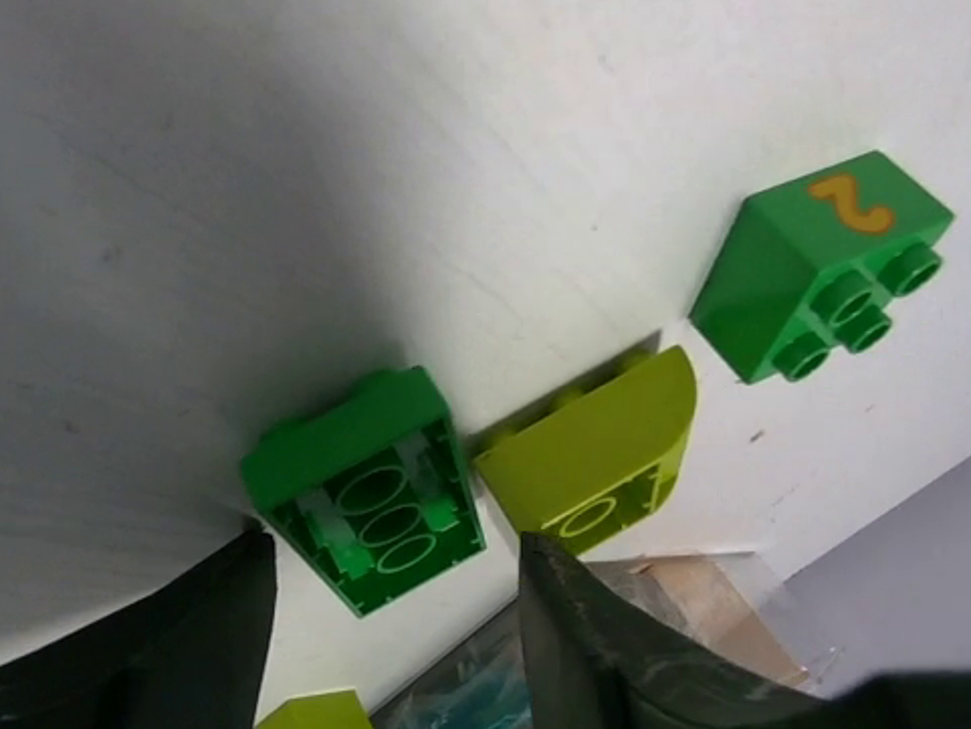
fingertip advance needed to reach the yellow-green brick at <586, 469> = 13 millimetres.
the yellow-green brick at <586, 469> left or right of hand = Right.
